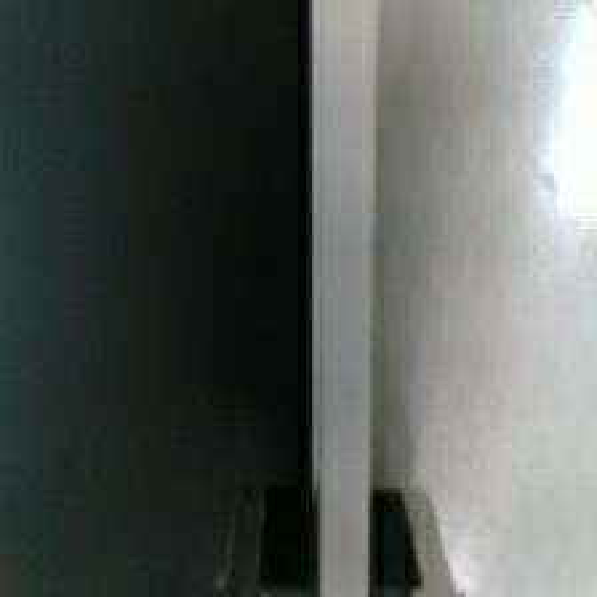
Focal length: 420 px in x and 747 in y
Depth to the spot at pixel x=3, y=62, please. [centimeters]
Answer: Approx. 9.6 cm
How far does the spot at pixel x=19, y=43 lie from the point of view of this shot? [centimeters]
Answer: Approx. 9.6 cm
How far is the spot at pixel x=6, y=569 from where the picture was taken? [centimeters]
Answer: Approx. 11.3 cm
Estimate the distance from the camera to the spot at pixel x=9, y=214. [centimeters]
Answer: Approx. 10.1 cm
